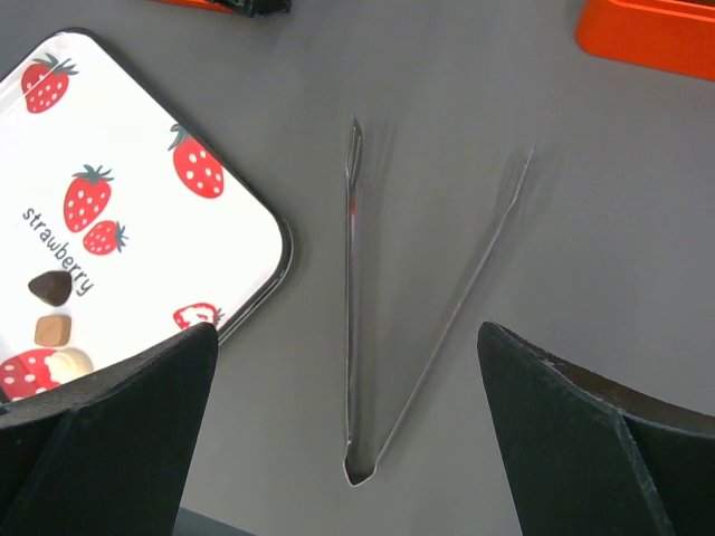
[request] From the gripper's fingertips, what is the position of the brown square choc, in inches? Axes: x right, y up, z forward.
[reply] (-9.9, -1.1, 8.4)
